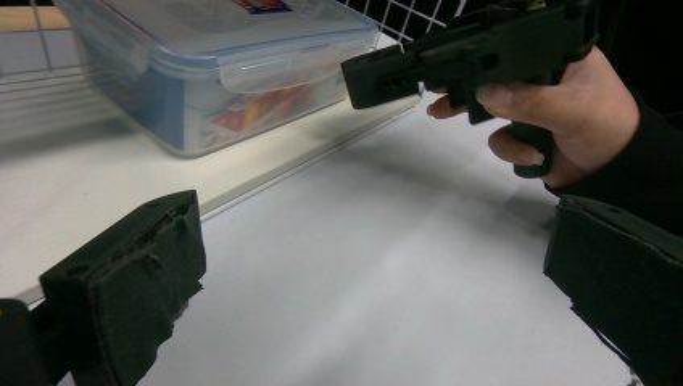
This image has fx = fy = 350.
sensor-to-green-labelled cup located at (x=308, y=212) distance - No green-labelled cup in this image
direct distance the surface at (x=28, y=111)–the surface at (x=508, y=262) - 319 mm
